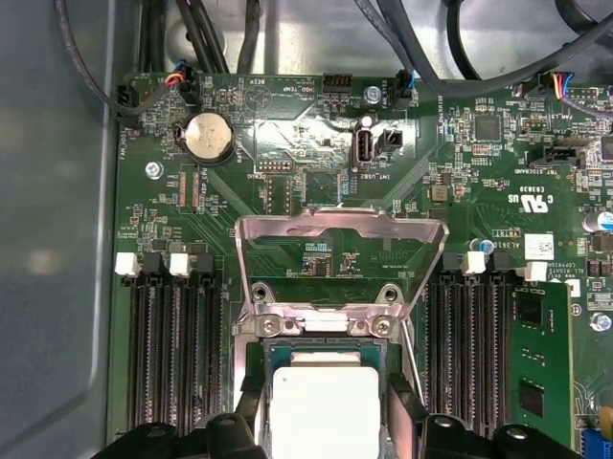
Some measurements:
- Is it the spot at pixel (478,16) or the spot at pixel (91,147) that's farther from the camera?
- Of the spot at pixel (478,16) and the spot at pixel (91,147), the camera is farther from the spot at pixel (478,16).
- Is it the spot at pixel (31,344) or the spot at pixel (328,179) that's farther from the camera?
- Of the spot at pixel (31,344) and the spot at pixel (328,179), the camera is farther from the spot at pixel (328,179).
- Compute the depth of the spot at pixel (470,229) in camera coordinates.
- In this image, the depth of the spot at pixel (470,229) is roughly 16.6 cm.
- How far do you reckon the spot at pixel (470,229) is from the spot at pixel (457,295)?
- The 3D distance between the spot at pixel (470,229) and the spot at pixel (457,295) comes to 2.9 cm.
- What's the as-the-crow-flies distance from the spot at pixel (328,179) to the spot at pixel (91,147)?
- Measured point to point, the spot at pixel (328,179) and the spot at pixel (91,147) are 9.6 cm apart.
- Say whether the spot at pixel (307,404) is located less than 29 cm from the camera that shot this. Yes or no?
- yes
